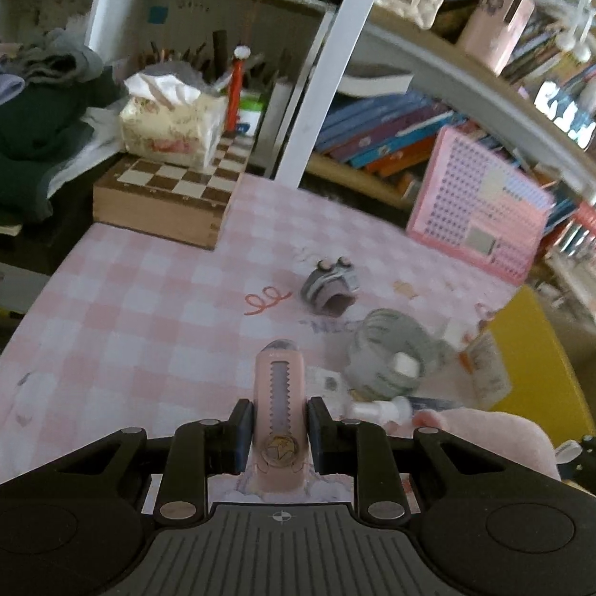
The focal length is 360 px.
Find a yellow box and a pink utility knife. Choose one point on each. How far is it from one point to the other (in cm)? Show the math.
Yellow box: pixel (563, 379), depth: about 24.3 cm
Pink utility knife: pixel (280, 440), depth: about 12.5 cm
Difference across the image: about 25.2 cm
Depth difference = 24.3 - 12.5 = 11.8 cm
Straight-line distance = sqrt(difference across the image^2 + depth difference^2) = sqrt(25.2^2 + 11.8^2) = 27.8 cm
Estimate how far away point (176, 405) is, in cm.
24.4
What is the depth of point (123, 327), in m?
0.270
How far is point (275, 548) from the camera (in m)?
0.050
